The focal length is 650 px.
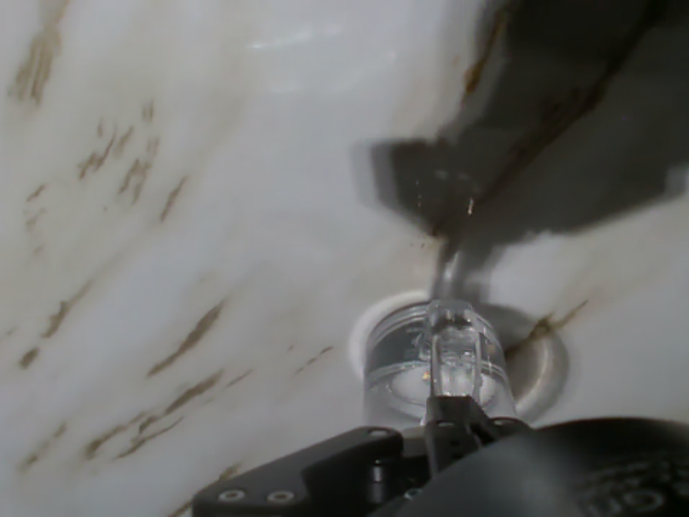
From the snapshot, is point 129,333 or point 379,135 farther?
point 129,333

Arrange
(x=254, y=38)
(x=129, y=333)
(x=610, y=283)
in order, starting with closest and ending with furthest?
(x=254, y=38)
(x=610, y=283)
(x=129, y=333)

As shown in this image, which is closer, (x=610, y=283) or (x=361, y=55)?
(x=361, y=55)

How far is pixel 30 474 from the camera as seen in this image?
419 millimetres

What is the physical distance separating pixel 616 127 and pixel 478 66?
0.214 feet

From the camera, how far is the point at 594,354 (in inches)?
13.46

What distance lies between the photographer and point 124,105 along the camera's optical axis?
0.280m

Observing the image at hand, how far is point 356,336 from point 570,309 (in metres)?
0.110

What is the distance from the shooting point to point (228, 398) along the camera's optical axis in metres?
0.373

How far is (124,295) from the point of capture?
336 millimetres

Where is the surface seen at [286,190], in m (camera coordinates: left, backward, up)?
(0.027, -0.298, 0.031)

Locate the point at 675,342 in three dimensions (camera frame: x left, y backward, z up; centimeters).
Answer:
(-17.0, -33.5, -4.3)

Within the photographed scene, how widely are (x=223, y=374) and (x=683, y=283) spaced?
24.2 centimetres

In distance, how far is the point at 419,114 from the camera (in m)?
0.276

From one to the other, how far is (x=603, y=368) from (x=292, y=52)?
0.229 meters

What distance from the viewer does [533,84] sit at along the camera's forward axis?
267 mm

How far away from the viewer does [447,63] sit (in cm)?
26.5

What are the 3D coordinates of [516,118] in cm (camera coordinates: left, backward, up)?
(-7.3, -27.5, 5.9)

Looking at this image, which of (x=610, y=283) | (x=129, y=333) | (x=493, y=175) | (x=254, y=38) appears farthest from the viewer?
(x=129, y=333)

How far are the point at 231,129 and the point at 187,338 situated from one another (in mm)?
124

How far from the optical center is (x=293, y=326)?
342mm

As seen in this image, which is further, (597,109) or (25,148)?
(25,148)

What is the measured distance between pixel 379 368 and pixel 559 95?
15.1cm
